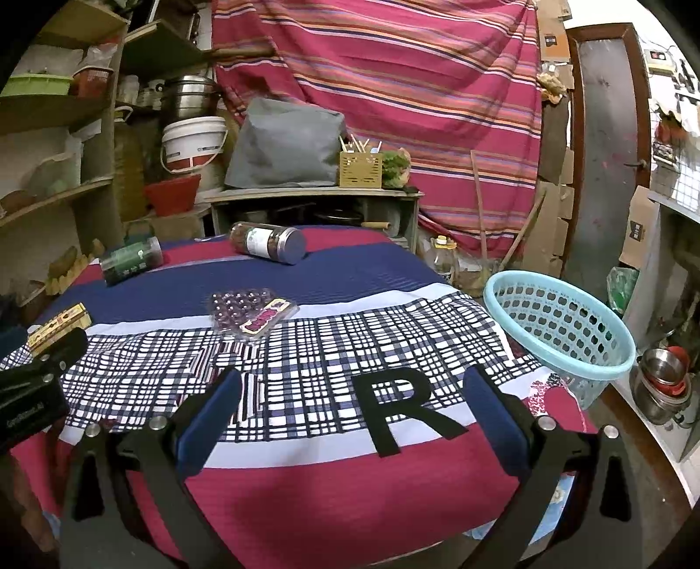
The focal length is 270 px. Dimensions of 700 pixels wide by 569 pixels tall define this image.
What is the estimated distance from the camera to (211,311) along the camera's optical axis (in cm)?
28.8

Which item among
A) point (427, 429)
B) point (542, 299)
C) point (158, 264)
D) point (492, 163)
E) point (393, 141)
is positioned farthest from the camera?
point (492, 163)

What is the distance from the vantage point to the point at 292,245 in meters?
0.409

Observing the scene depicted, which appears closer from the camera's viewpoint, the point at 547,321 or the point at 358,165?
the point at 547,321

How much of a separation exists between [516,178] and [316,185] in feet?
4.035

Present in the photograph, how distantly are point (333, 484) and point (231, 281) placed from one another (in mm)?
314

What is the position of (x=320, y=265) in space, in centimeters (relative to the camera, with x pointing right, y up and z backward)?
(-4.7, 3.4, -41.3)

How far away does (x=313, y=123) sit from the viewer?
83.3 cm

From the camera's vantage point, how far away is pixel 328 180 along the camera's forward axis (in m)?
0.931

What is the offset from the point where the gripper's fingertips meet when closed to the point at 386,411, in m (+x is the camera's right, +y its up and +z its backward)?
(0.024, -0.052, -0.050)

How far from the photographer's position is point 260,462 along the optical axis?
135mm

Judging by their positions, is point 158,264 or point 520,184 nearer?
point 158,264

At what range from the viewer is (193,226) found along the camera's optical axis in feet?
2.395

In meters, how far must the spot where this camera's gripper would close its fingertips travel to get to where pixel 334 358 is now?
0.102

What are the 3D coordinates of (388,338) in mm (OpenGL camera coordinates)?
(35, -48, -250)

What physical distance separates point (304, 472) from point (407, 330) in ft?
0.545

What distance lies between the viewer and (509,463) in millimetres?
60

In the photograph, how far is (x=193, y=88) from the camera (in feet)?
2.411

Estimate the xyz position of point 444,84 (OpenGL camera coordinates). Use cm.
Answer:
(48.4, 105.1, -103.7)

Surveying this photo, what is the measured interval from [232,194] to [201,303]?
26.89 inches

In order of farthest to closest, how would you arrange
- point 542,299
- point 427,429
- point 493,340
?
point 542,299 → point 493,340 → point 427,429

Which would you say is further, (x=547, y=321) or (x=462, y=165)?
(x=462, y=165)

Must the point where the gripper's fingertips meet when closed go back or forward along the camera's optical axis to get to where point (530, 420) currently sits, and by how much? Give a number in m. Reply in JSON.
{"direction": "back", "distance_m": 0.065}

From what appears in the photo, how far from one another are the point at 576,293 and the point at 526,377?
278 millimetres

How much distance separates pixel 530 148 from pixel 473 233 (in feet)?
2.306

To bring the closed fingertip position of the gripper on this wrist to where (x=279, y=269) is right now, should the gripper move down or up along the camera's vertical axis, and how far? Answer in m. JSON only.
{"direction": "up", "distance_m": 0.064}

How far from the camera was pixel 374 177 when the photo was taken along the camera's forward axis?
0.905 m
